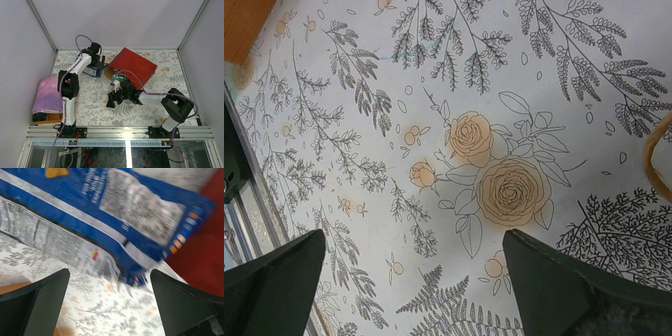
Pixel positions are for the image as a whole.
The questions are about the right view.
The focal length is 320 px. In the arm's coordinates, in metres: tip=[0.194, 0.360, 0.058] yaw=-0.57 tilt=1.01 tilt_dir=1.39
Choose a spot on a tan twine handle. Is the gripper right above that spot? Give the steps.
Tan twine handle: at (648, 162)
Spot straight below the gripper: (459, 230)
Error right in the picture ≈ 0.093 m
Error up in the picture ≈ 0.032 m
Picture right, in the arm's axes = (cos(yaw), sin(yaw)) = (cos(-0.57), sin(-0.57)) = (0.842, -0.540)
Picture up, in the arm's axes = (-sin(yaw), cos(yaw)) = (0.540, 0.842)
Move = error right × picture right + error up × picture up = 0.093 × (0.842, -0.540) + 0.032 × (0.540, 0.842) = (0.096, -0.023) m
Target = tip + move = (0.194, 0.360) + (0.096, -0.023) = (0.290, 0.337) m
Distance to move = √(0.096² + (-0.023)²) = 0.099 m
Lined up (within 0.02 m)? 0.099 ≥ 0.02, so no
